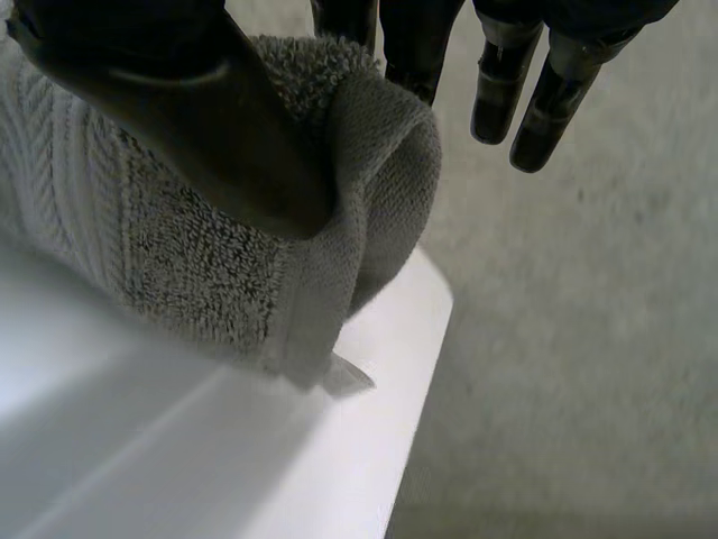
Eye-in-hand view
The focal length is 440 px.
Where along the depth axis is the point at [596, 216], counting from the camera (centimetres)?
Somewhere near 56.5 centimetres.
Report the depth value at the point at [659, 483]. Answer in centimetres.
Close to 63.3 centimetres.
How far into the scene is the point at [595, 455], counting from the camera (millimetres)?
Approximately 652 millimetres.
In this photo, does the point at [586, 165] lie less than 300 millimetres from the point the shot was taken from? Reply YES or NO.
NO
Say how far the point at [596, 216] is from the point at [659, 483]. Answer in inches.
It comes to 16.0 inches.
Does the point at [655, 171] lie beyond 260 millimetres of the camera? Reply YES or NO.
YES
